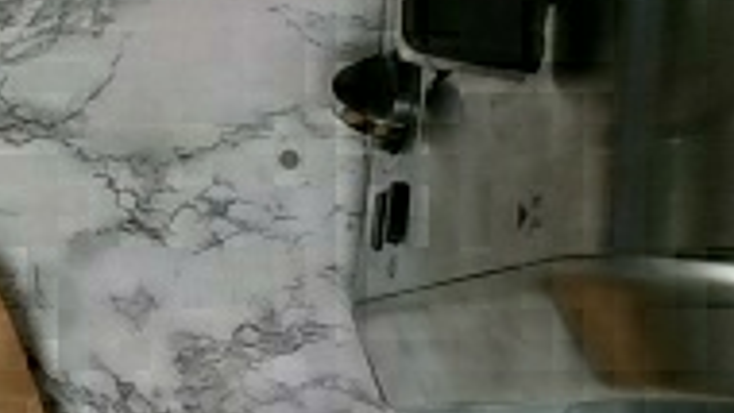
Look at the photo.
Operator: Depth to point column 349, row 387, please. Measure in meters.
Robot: about 0.355 meters
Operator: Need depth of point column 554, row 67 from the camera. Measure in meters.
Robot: about 0.214 meters
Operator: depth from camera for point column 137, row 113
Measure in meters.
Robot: about 0.351 meters
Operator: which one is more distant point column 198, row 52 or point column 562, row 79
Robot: point column 198, row 52
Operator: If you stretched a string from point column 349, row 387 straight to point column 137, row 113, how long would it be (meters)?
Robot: about 0.103 meters
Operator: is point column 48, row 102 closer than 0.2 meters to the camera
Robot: no
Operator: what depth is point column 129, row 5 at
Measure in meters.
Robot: about 0.354 meters
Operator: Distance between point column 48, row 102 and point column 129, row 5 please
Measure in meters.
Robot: about 0.039 meters
